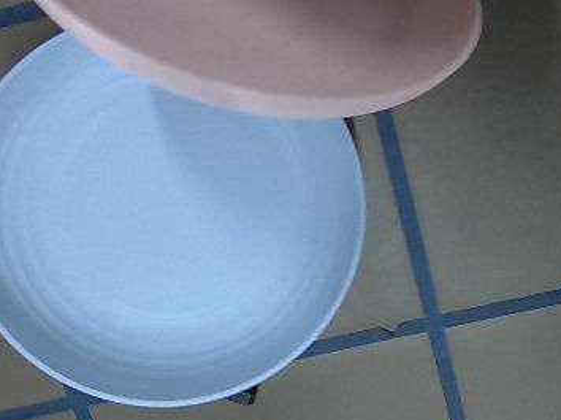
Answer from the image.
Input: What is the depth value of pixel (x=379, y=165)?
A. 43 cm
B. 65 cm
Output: A
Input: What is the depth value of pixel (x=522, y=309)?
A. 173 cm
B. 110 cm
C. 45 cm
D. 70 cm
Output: C
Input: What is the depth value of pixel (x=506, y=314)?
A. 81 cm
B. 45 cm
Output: B
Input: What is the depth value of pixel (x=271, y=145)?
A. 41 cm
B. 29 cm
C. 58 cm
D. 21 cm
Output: A
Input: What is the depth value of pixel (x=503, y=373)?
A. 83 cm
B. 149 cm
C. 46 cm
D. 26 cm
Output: C
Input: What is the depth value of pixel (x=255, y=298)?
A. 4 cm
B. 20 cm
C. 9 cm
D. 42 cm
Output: D
